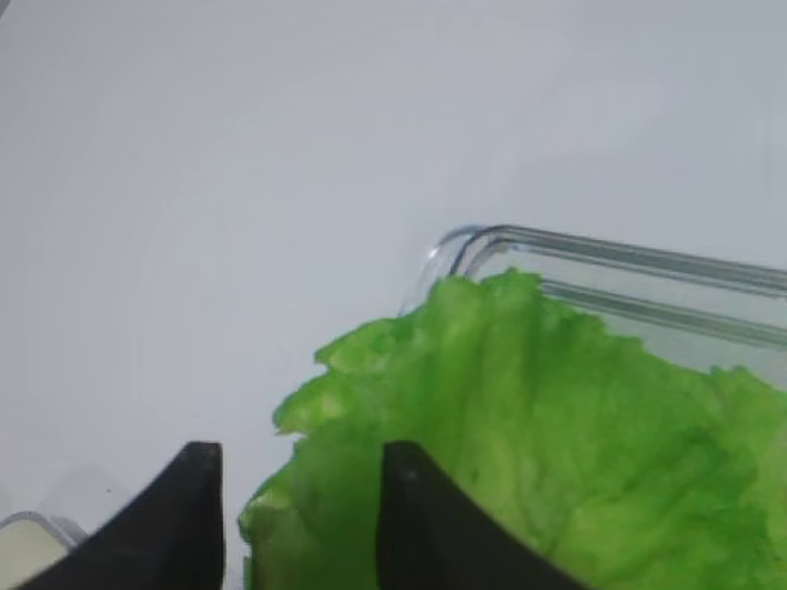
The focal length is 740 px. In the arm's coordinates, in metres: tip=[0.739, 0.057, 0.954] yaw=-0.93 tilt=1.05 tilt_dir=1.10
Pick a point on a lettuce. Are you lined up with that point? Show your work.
Lettuce: at (544, 503)
Going straight down, the gripper lands at: (331, 510)
Gap right in the picture ≈ 0.022 m
Gap up in the picture ≈ 0.009 m
Picture right, in the arm's axes = (cos(yaw), sin(yaw)) = (cos(-0.93), sin(-0.93)) = (0.598, -0.802)
Picture up, in the arm's axes = (-sin(yaw), cos(yaw)) = (0.802, 0.598)
Move = gap right × picture right + gap up × picture up = 0.022 × (0.598, -0.802) + 0.009 × (0.802, 0.598) = (0.020, -0.012) m
Target = tip + move = (0.739, 0.057) + (0.020, -0.012) = (0.759, 0.045) m
Distance to move = √(0.020² + (-0.012)²) = 0.023 m
Lined up (within 0.02 m)? 0.023 ≥ 0.02, so no
